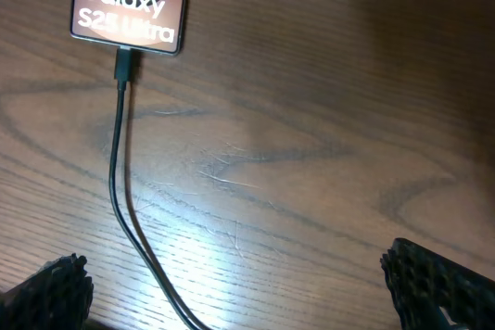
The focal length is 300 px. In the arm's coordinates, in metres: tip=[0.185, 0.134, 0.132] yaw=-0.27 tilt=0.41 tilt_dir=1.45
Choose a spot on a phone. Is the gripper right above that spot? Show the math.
Phone: at (139, 24)
Spot straight below the gripper: (238, 205)
Gap right in the image ≈ -0.075 m
Gap up in the image ≈ 0.137 m
Image right, in the arm's axes = (cos(yaw), sin(yaw)) = (cos(-0.27), sin(-0.27)) = (0.964, -0.267)
Image up, in the arm's axes = (-sin(yaw), cos(yaw)) = (0.267, 0.964)
Move = gap right · image right + gap up · image up = -0.075 · (0.964, -0.267) + 0.137 · (0.267, 0.964) = (-0.036, 0.152) m
Target = tip + move = (0.185, 0.134) + (-0.036, 0.152) = (0.149, 0.286) m
Distance to move = √((-0.036)² + 0.152²) = 0.156 m
Lined up (within 0.02 m)? 0.156 ≥ 0.02, so no
